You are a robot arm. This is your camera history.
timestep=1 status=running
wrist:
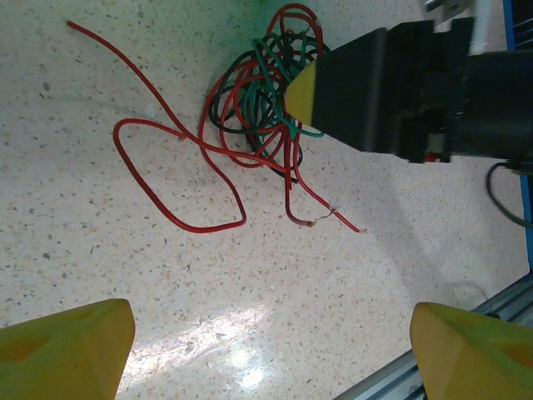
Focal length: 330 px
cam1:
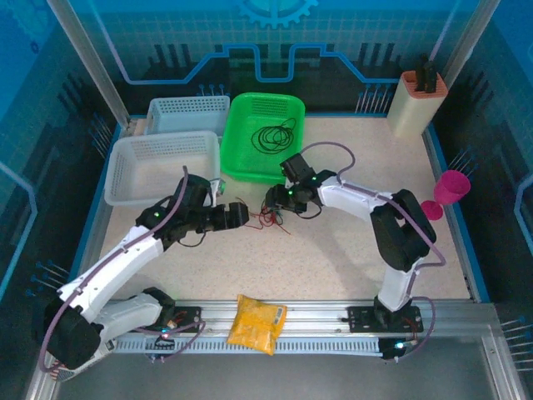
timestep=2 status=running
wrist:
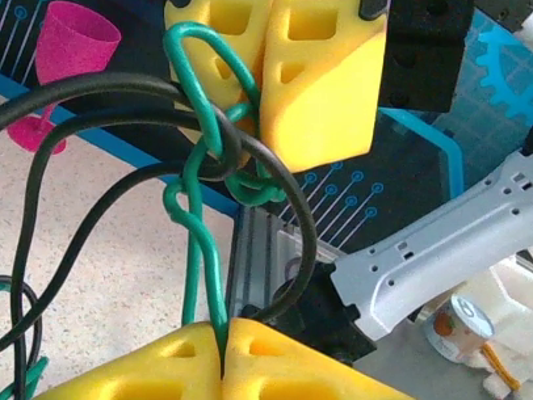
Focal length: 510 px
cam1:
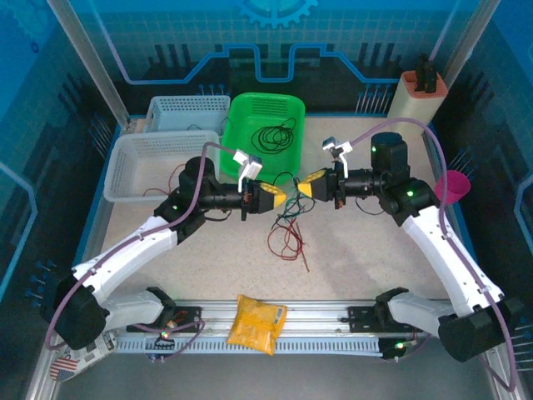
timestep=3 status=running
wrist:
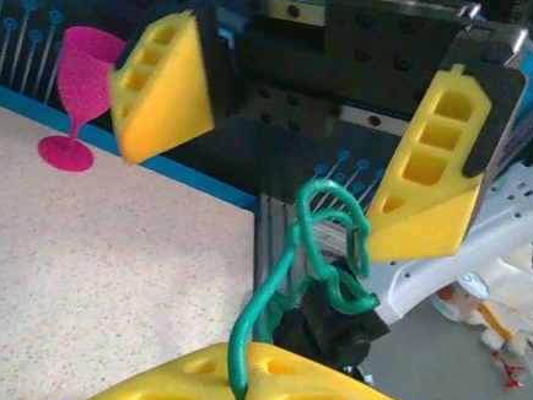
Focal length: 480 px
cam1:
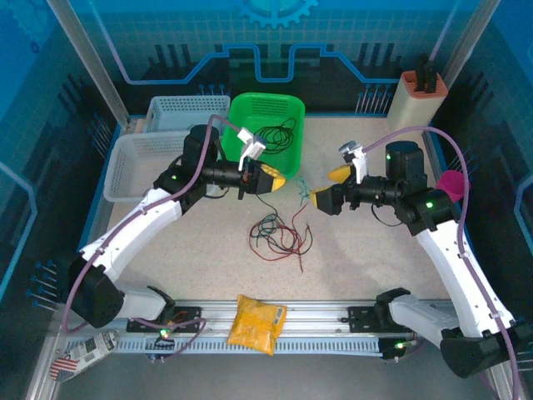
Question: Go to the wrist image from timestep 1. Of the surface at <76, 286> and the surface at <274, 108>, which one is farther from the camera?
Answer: surface at <274, 108>

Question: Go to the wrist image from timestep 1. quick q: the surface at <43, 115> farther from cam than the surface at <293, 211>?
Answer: Nope

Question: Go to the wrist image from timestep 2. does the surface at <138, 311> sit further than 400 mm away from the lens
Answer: Yep

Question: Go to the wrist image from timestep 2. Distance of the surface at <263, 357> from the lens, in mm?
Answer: 79

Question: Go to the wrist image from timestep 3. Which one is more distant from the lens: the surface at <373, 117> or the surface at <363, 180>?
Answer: surface at <363, 180>

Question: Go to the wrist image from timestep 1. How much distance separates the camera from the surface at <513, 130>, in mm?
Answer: 152

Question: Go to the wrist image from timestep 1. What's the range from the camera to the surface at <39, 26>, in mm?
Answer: 200

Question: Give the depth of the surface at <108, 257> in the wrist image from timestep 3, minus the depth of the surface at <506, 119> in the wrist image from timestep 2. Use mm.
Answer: -171

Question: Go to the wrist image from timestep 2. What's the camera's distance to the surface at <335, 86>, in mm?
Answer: 104

